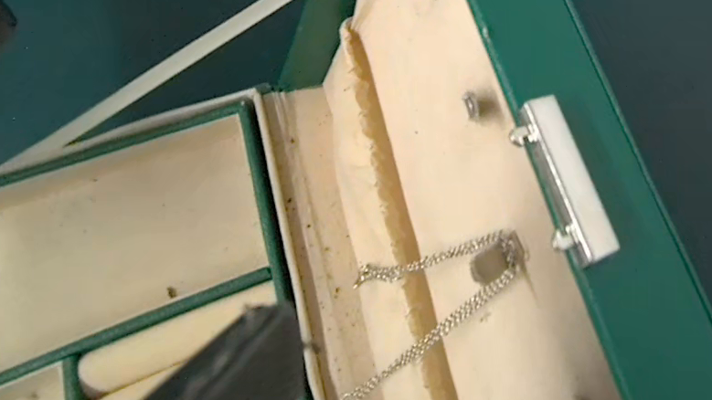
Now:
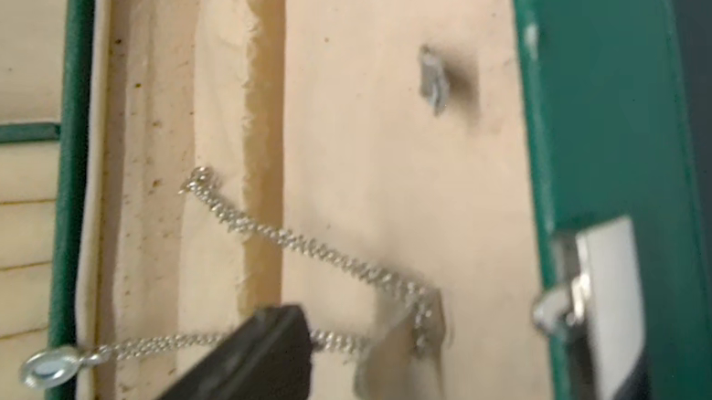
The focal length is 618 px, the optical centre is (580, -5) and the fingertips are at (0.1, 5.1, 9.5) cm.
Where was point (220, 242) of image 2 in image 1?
[388, 297]
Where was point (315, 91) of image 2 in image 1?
[418, 169]
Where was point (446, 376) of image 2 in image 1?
[532, 280]
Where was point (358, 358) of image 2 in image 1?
[490, 310]
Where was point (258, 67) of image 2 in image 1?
[380, 172]
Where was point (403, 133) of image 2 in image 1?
[470, 154]
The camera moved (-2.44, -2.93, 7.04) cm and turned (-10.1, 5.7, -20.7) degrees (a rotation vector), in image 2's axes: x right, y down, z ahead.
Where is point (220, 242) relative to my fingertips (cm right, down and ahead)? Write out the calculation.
In image 1: (388, 297)
Lens distortion: small
Corrected for the turn = (388, 297) rotated by (10.1, -5.7, 20.7) degrees = (257, 89)
Disparity in y = 89 - 242 = -153 px
Pixels from centre = 89 - (-5) = 94 px
Depth = (focal length * move down - pixels from centre * move ahead) / disparity = (618 * (-2.93) - 94 * 7.04) / (-153) = (-1810.74 - 661.76) / (-153) = -2472.5 / (-153) = 16.2 cm
Right of the camera: about -9.6 cm
Down from the camera: about 6.1 cm
Offset = (right, down, depth) - fingertips = (-9.6, 6.1, 16.2) - (0.1, 5.1, 9.5) = (-9.7, 1.0, 6.7) cm
Is that point where the fingertips would close? no
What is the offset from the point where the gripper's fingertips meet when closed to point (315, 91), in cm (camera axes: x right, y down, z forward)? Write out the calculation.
In image 1: (418, 169)
Lens distortion: small, but non-square pixels can throw off triangulation
Estimated depth: about 14.6 cm
Right of the camera: about -6.3 cm
Down from the camera: about 2.1 cm
Offset = (right, down, depth) - fingertips = (-6.3, 2.1, 14.6) - (0.1, 5.1, 9.5) = (-6.4, -3.0, 5.1) cm
Is that point where the fingertips would close? no
